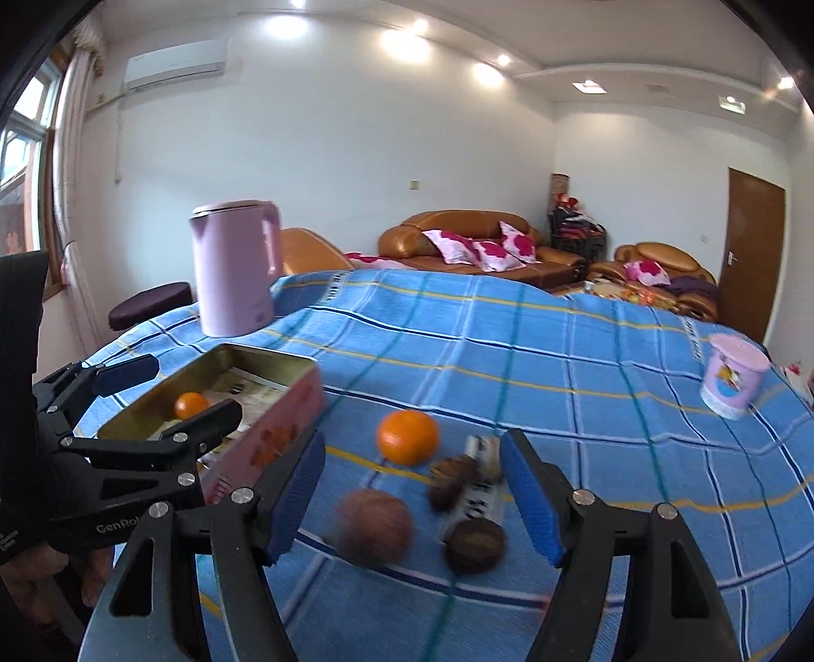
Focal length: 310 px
**Not the length, the width: how wide is the small orange near 408,437, in m?**
Approx. 0.047 m

**Which of these two is further from the camera: the cloth near 600,380, the pink kettle near 235,238?**
The pink kettle

